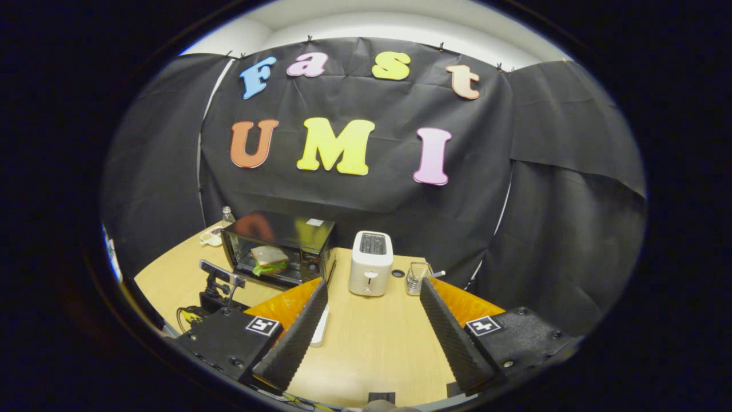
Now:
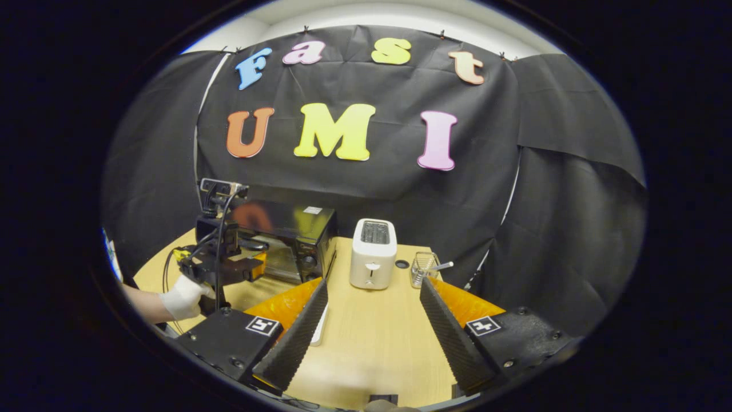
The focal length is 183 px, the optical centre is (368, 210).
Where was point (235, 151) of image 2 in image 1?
[239, 161]
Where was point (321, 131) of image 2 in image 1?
[323, 145]
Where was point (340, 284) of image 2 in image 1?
[340, 291]
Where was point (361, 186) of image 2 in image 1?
[359, 199]
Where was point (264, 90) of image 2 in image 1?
[268, 101]
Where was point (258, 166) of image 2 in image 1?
[261, 177]
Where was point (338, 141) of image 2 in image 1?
[339, 156]
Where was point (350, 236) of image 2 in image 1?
[349, 246]
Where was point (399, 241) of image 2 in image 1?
[395, 252]
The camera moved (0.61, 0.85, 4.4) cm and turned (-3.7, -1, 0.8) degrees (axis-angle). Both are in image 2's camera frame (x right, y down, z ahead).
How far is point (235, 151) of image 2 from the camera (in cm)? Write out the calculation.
Match in image 1: (239, 161)
Lens distortion: too large to triangulate
Estimated depth ≈ 75.0 cm
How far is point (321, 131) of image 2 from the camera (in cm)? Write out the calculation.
Match in image 1: (323, 145)
Lens distortion: too large to triangulate
Estimated depth ≈ 74.2 cm
